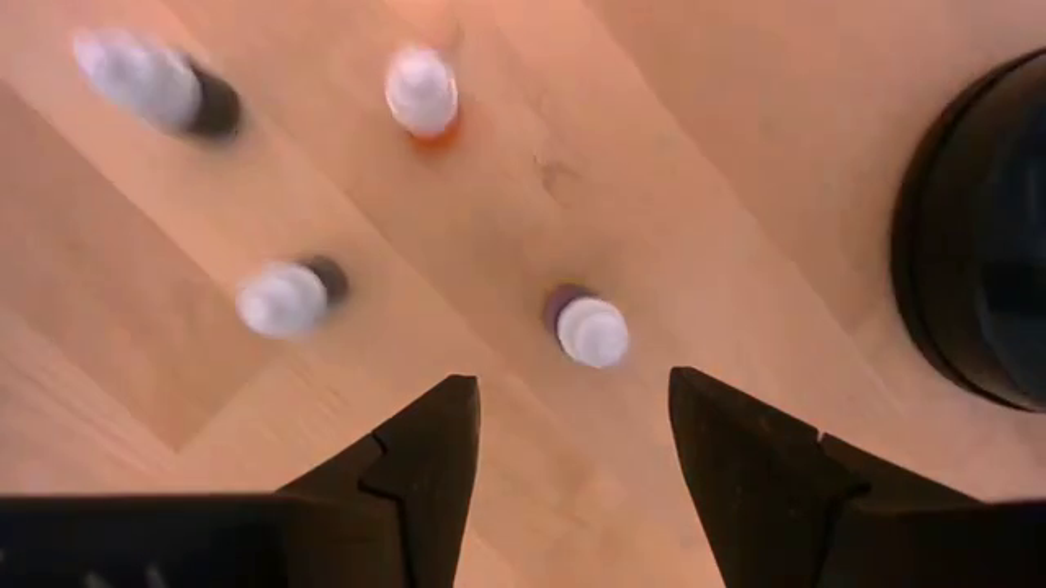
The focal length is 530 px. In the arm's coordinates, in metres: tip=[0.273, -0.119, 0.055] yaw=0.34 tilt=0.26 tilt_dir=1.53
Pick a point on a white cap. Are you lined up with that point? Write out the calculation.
White cap: pixel (590, 324)
Going straight down, the gripper lands at: (538, 329)
Gap right in the image ≈ 0.011 m
Gap up in the image ≈ 0.007 m
Image right, in the arm's axes = (cos(yaw), sin(yaw)) = (cos(0.34), sin(0.34)) = (0.943, 0.333)
Image up, in the arm's axes = (-sin(yaw), cos(yaw)) = (-0.333, 0.943)
Move = gap right * image right + gap up * image up = 0.011 * (0.943, 0.333) + 0.007 * (-0.333, 0.943) = (0.008, 0.010) m
New position = tip + move = (0.273, -0.119) + (0.008, 0.010) = (0.281, -0.109) m
Length of the move = sqrt(0.008^2 + 0.010^2) = 0.013 m
Lined up (within 0.02 m)? 0.013 < 0.02, so yes
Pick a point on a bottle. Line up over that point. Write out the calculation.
Bottle: pixel (288, 296)
Going straight down, the gripper lands at: (538, 329)
Gap right in the image ≈ -0.067 m
Gap up in the image ≈ 0.015 m
Image right, in the arm's axes = (cos(yaw), sin(yaw)) = (cos(0.34), sin(0.34)) = (0.943, 0.333)
Image up, in the arm's axes = (-sin(yaw), cos(yaw)) = (-0.333, 0.943)
Move = gap right * image right + gap up * image up = -0.067 * (0.943, 0.333) + 0.015 * (-0.333, 0.943) = (-0.068, -0.008) m
New position = tip + move = (0.273, -0.119) + (-0.068, -0.008) = (0.205, -0.127) m
Length of the move = sqrt((-0.068)^2 + (-0.008)^2) = 0.068 m
Lined up before moving (within 0.02 m)? 0.068 >= 0.02, so no
